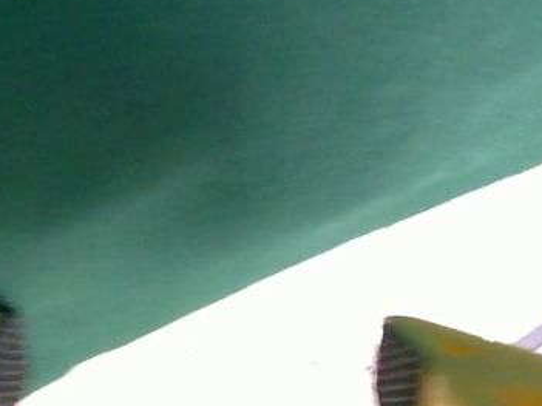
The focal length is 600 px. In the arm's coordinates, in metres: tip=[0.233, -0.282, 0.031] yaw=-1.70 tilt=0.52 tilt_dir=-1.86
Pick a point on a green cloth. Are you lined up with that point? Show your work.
Green cloth: pixel (81, 39)
Where the gripper would land: (141, 267)
Error right in the picture ≈ -0.007 m
Error up in the picture ≈ 0.045 m
Picture right, in the arm's axes = (cos(yaw), sin(yaw)) = (cos(-1.70), sin(-1.70)) = (-0.129, -0.992)
Picture up, in the arm's axes = (-sin(yaw), cos(yaw)) = (0.992, -0.129)
Move = error right · picture right + error up · picture up = -0.007 · (-0.129, -0.992) + 0.045 · (0.992, -0.129) = (0.046, 0.001) m
Goal = tip + move = (0.233, -0.282) + (0.046, 0.001) = (0.279, -0.281) m
Length of the move = √(0.046² + 0.001²) = 0.046 m
Lined up (within 0.02 m)? 0.046 ≥ 0.02, so no
